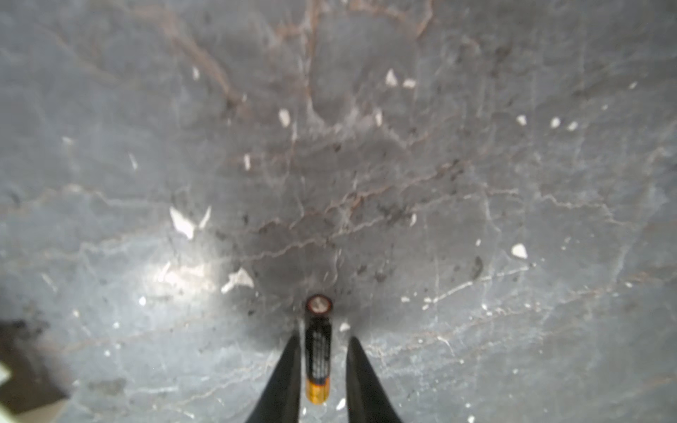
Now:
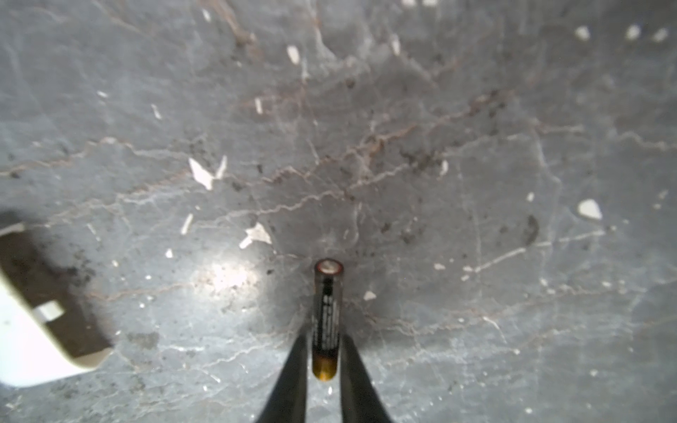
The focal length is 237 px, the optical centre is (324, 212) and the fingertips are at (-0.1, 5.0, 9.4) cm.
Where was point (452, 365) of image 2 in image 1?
[411, 377]
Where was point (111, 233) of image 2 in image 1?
[72, 283]
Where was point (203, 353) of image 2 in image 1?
[176, 392]
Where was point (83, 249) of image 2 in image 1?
[34, 301]
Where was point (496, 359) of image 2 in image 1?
[445, 369]
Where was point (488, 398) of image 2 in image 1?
[438, 400]
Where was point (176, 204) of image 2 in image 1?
[152, 253]
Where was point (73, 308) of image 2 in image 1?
[19, 363]
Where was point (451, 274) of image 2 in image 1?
[414, 304]
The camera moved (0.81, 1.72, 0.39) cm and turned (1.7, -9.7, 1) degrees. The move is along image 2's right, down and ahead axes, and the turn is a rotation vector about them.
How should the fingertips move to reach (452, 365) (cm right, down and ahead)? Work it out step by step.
Match in image 1: (411, 377)
Lens distortion: small
With the camera's turn undone = (411, 377) rotated by (-1.7, 9.7, -1) degrees = (466, 400)
Disparity in y = 400 - 365 = 35 px
Pixels from centre = 400 - 212 = 188 px
Depth = (focal length × move down - pixels from centre × move ahead) / disparity = (237 × 1.72 - 188 × 0.39) / 35 = (407.64 - 73.32) / 35 = 334.32 / 35 = 9.6 cm
Right of the camera ≈ 5.2 cm
Down from the camera ≈ 5.8 cm
From the fingertips = (right, down, depth) - fingertips = (5.2, 5.8, 9.6) - (-0.1, 5.0, 9.4) = (5.3, 0.8, 0.2) cm
Between the fingers? no
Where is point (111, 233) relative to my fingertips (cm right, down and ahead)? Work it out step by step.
Match in image 1: (72, 283)
Lens distortion: small
With the camera's turn undone = (72, 283) rotated by (-1.7, 9.7, -1) degrees = (144, 284)
Disparity in y = 284 - 233 = 51 px
Pixels from centre = 284 - 212 = 72 px
Depth = (focal length × move down - pixels from centre × move ahead) / disparity = (237 × 1.72 - 72 × 0.39) / 51 = (407.64 - 28.08) / 51 = 379.56 / 51 = 7.4 cm
Right of the camera = (x - centre x) × depth / focal length = (111 - 324) × 7.4 / 237 = -6.7 cm
Down from the camera = (y - centre y) × depth / focal length = (233 - 212) × 7.4 / 237 = 0.7 cm
From the fingertips = (right, down, depth) - fingertips = (-6.7, 0.7, 7.4) - (-0.1, 5.0, 9.4) = (-6.6, -4.3, -2.0) cm
Between the fingers? no
